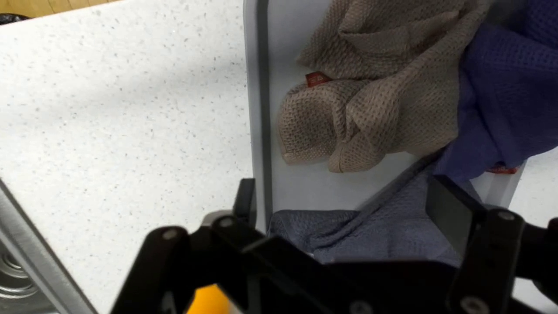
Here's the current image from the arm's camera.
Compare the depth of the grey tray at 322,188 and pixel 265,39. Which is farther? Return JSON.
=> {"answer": "grey tray at 322,188"}
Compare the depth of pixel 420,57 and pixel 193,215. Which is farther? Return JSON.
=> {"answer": "pixel 193,215"}
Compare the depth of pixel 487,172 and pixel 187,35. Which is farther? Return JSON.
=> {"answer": "pixel 487,172"}
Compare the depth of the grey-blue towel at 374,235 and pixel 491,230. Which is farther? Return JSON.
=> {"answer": "grey-blue towel at 374,235"}
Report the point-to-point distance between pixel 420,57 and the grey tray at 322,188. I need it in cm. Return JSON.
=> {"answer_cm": 18.1}
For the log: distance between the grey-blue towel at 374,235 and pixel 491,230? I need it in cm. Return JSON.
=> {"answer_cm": 25.3}
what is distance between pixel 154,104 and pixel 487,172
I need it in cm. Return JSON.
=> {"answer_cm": 37.9}
